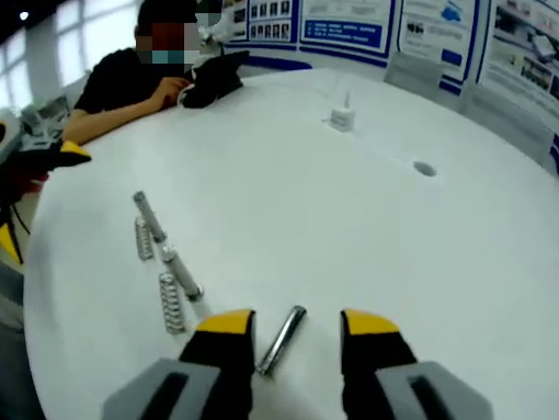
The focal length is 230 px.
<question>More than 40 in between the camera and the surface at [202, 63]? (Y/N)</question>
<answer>Y</answer>
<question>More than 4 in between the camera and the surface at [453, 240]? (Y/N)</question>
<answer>Y</answer>
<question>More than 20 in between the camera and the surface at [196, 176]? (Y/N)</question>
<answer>N</answer>
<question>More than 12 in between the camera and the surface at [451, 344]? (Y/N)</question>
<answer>N</answer>
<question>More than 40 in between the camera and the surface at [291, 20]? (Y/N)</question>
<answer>Y</answer>
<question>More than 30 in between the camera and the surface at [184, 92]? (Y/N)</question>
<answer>N</answer>
